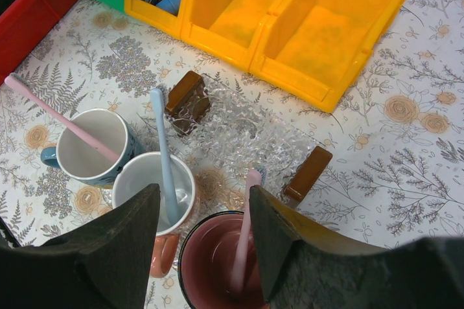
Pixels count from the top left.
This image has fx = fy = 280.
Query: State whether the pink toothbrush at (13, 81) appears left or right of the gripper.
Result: Left
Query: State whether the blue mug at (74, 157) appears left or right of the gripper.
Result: Left
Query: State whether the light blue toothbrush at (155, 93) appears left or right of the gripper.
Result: Left
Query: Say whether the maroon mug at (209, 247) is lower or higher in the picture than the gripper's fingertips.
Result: Lower
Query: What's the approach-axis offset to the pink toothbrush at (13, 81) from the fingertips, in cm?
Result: 14.2 centimetres
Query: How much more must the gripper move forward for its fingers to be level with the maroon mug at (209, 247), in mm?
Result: 16 millimetres
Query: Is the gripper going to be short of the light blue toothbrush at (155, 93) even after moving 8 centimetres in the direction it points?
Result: Yes
